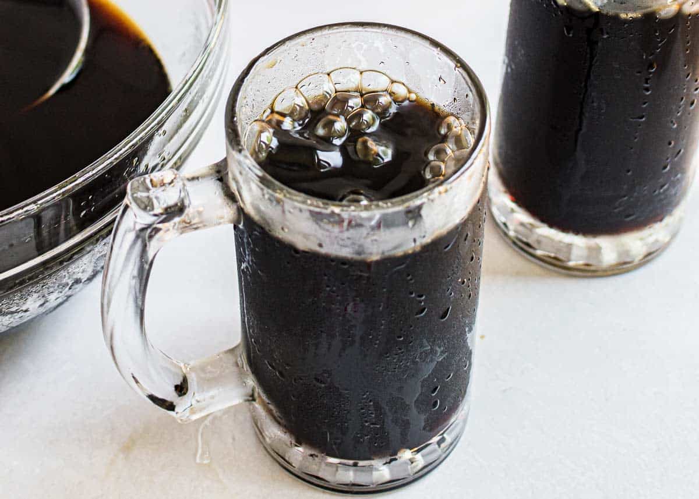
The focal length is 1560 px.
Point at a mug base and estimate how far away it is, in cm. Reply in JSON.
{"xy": [355, 470], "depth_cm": 54.4}
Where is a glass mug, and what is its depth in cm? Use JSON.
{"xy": [322, 282], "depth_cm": 48.1}
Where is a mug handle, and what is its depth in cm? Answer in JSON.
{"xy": [129, 289], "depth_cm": 49.4}
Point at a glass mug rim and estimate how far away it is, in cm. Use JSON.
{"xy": [370, 205], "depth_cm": 46.1}
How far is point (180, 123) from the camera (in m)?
0.56
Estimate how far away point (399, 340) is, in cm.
49.8
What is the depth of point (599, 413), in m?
0.57
